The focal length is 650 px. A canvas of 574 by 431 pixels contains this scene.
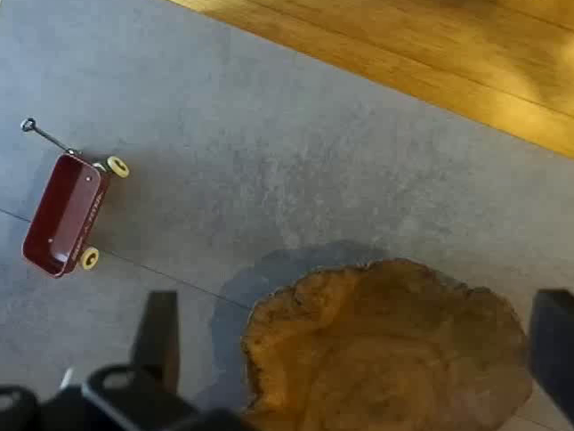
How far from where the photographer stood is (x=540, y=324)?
0.16 metres

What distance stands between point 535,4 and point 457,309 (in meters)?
0.86

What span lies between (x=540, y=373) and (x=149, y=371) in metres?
0.09

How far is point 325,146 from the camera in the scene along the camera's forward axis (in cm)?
55.0

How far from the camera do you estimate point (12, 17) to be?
0.54 m

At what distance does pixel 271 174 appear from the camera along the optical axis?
1.829 feet

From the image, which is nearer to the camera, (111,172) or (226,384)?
(111,172)

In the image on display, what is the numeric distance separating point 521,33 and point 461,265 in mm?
798

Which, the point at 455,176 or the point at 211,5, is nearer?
the point at 455,176

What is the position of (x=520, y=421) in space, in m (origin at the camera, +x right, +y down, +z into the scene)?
(0.208, 0.186, 0.599)

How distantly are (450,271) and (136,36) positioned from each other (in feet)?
1.08

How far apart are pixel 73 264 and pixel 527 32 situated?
0.99 m

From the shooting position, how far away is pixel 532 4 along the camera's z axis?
120.9 cm

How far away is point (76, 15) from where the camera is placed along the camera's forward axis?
1.748 feet

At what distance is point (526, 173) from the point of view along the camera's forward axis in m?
0.55

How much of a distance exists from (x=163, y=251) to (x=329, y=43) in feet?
2.58

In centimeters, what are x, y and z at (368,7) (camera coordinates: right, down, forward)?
(14.7, -37.9, 123.3)

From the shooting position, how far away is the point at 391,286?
53.2 cm

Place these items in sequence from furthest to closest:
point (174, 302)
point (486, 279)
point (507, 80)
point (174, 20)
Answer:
point (507, 80) → point (486, 279) → point (174, 20) → point (174, 302)

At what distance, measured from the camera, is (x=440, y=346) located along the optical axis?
571mm

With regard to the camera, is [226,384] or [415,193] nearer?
[415,193]

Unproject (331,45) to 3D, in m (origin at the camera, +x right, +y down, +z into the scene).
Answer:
(0.081, -0.317, 1.254)

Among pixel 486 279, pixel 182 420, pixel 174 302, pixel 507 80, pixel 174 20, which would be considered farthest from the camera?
pixel 507 80
